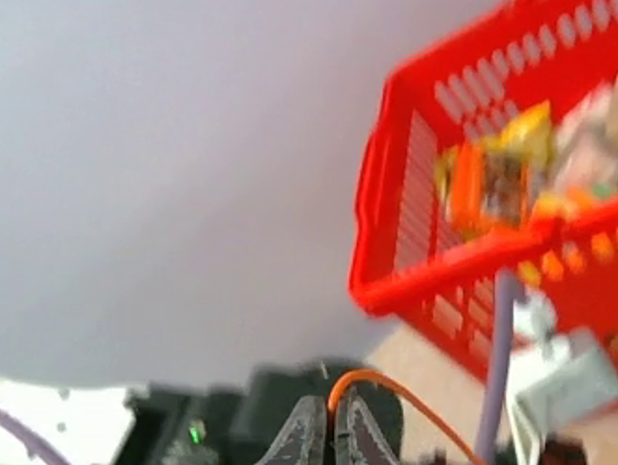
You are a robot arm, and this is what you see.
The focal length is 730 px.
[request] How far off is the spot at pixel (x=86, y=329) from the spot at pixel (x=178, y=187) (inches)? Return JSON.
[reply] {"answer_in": 7.0}
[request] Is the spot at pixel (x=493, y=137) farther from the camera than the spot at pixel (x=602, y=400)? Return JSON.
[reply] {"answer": true}
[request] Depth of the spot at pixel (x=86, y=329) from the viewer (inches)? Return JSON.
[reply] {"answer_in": 30.5}
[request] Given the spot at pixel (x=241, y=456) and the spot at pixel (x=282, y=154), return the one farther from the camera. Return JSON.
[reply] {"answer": "spot at pixel (x=282, y=154)"}
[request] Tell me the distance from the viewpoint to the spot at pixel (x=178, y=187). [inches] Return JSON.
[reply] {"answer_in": 30.0}
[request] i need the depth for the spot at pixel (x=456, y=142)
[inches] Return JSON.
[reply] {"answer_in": 28.9}
